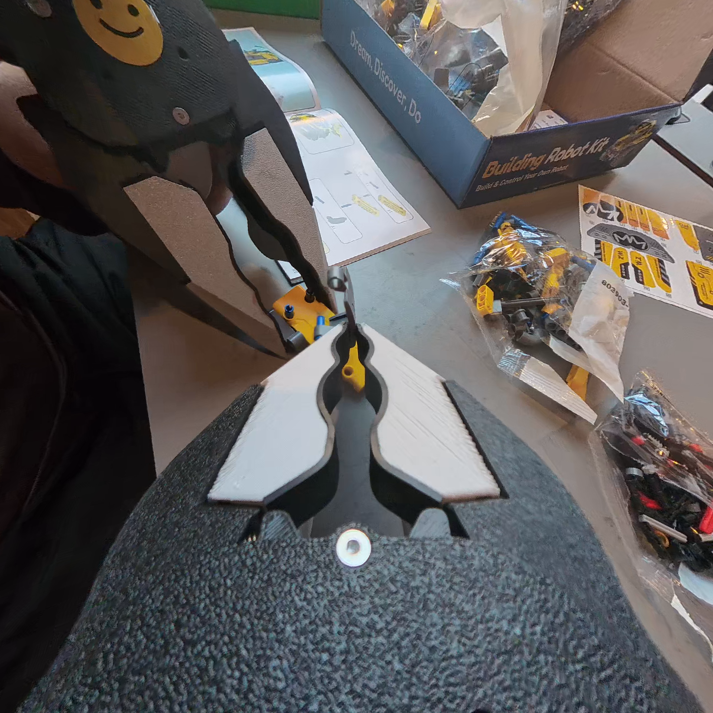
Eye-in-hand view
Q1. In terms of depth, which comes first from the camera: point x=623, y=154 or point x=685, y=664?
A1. Point x=685, y=664 sits closer.

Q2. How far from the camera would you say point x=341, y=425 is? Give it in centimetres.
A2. Around 16.7 centimetres.

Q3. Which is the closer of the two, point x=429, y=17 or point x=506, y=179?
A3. Point x=506, y=179 sits closer.

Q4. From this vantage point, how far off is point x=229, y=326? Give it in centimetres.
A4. Depth: 18.5 centimetres.

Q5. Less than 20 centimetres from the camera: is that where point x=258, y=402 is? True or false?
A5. true

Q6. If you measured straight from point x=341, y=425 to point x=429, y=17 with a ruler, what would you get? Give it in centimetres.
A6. approx 40.1 centimetres

